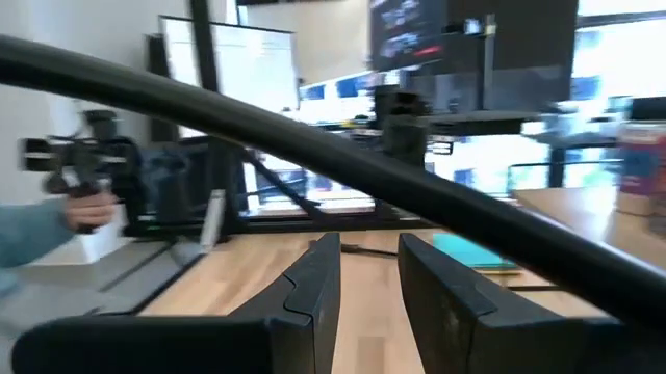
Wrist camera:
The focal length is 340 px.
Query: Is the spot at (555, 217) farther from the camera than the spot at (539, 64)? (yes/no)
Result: no
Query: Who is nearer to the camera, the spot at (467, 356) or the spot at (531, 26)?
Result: the spot at (467, 356)
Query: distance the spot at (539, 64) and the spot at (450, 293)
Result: 2.32 meters
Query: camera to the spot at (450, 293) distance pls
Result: 0.07 meters
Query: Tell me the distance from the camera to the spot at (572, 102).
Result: 2.07 meters
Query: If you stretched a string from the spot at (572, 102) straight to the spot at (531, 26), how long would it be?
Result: 0.56 meters
